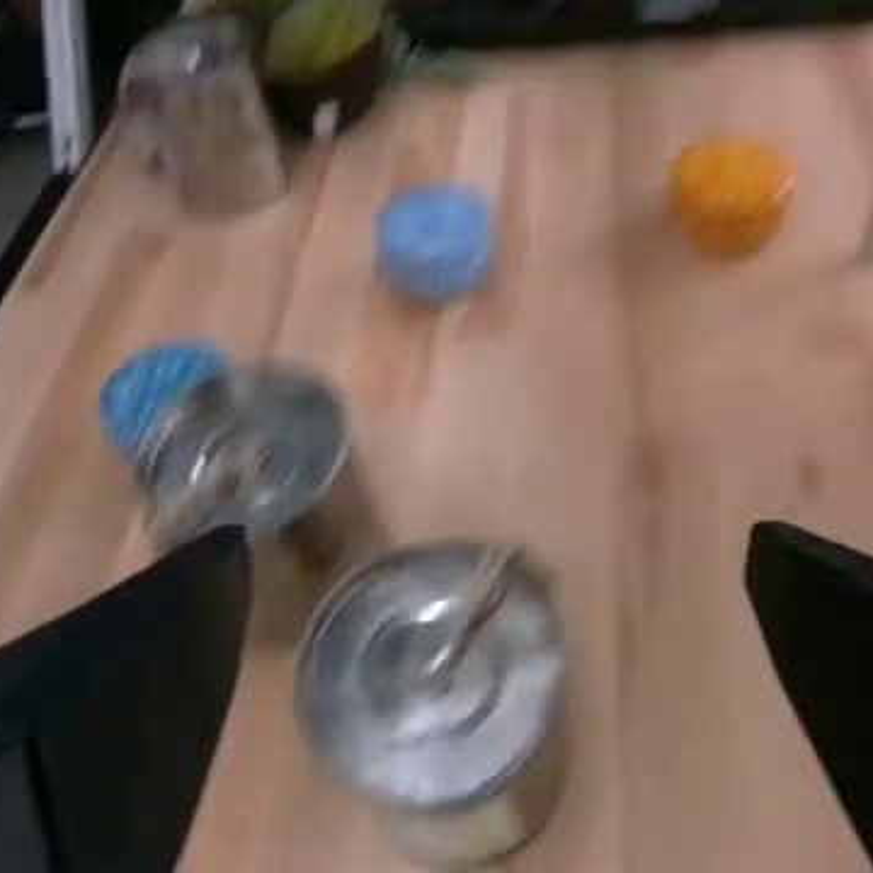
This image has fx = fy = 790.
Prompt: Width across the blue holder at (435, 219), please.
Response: Probably around 60 mm.

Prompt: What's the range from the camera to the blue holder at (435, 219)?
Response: Approximately 410 mm.

